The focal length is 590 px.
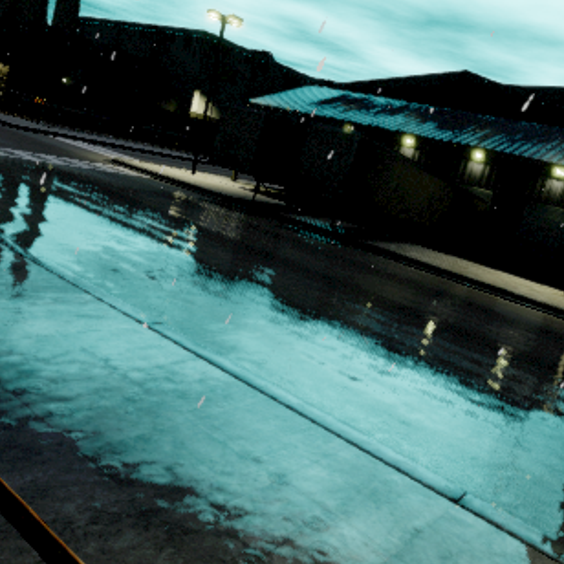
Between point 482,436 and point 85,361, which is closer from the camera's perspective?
point 85,361

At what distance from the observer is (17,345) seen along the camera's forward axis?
7164mm

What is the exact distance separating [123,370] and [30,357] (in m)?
1.01

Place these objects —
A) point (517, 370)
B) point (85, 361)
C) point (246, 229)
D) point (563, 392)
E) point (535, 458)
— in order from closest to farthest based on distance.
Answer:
point (85, 361)
point (535, 458)
point (563, 392)
point (517, 370)
point (246, 229)

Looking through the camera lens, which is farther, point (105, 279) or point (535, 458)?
point (105, 279)

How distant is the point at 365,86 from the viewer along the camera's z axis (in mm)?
40237

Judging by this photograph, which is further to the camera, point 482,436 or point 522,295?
point 522,295

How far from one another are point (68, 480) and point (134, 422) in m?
1.15

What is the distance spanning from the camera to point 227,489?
517cm

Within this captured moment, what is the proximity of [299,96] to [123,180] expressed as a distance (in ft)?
55.1

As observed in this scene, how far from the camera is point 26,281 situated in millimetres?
9540

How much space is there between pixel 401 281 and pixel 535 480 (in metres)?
12.2

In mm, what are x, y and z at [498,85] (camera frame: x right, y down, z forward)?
(13262, -11976, 34161)

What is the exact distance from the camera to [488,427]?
27.7 ft

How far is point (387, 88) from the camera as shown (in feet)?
128

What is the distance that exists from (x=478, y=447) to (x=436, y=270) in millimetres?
15308

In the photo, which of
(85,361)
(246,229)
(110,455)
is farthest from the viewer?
(246,229)

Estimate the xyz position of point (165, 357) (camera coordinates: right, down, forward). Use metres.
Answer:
(-1.45, 0.97, 7.73)

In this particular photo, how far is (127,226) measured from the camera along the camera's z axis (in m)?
17.3

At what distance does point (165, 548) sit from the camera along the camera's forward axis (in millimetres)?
4330

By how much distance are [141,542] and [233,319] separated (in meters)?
6.64

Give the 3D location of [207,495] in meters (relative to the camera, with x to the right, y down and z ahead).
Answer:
(-0.59, 1.78, 5.04)

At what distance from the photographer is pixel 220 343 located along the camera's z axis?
9.49m
